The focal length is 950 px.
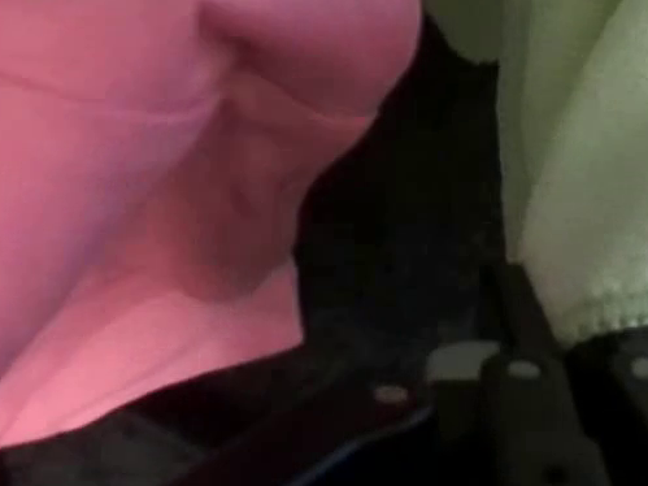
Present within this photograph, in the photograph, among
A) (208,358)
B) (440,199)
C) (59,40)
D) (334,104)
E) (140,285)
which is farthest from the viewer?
(440,199)

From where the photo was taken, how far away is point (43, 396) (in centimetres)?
24.9

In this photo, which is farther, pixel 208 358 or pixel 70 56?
pixel 208 358

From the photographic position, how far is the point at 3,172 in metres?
0.14

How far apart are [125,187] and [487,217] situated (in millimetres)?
158

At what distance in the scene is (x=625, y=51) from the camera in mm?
150

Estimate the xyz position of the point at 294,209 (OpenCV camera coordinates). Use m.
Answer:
(-0.006, -0.007, 0.210)

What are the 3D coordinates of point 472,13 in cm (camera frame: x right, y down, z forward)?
(3.9, -6.1, 24.9)

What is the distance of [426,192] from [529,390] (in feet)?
0.54

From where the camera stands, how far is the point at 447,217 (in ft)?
0.94

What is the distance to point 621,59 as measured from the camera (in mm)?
150

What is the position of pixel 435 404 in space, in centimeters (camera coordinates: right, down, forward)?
(1.5, 2.1, 12.8)

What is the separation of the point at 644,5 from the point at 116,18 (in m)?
0.08

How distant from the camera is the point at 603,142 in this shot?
0.15 m

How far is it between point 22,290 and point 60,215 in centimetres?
1.6

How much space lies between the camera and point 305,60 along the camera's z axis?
0.526 ft

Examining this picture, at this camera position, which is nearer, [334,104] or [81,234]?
[81,234]

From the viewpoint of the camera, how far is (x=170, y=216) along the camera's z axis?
0.21 m

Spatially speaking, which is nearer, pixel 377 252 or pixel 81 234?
pixel 81 234

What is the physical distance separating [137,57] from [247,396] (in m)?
0.18

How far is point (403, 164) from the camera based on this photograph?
0.28m

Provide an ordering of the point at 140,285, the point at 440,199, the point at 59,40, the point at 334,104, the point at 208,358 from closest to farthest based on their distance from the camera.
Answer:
the point at 59,40 < the point at 334,104 < the point at 140,285 < the point at 208,358 < the point at 440,199
